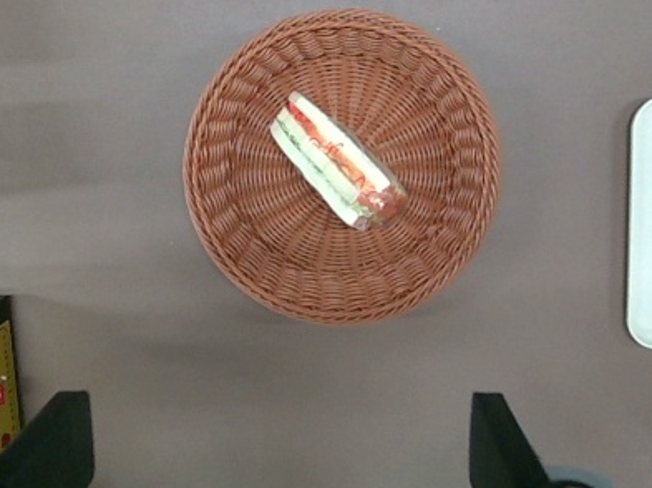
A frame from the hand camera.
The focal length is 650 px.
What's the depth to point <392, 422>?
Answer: 677 mm
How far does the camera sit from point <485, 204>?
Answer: 568 mm
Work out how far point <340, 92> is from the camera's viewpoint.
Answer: 589 mm
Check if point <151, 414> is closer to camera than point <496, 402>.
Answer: no
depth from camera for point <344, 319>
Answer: 587 mm
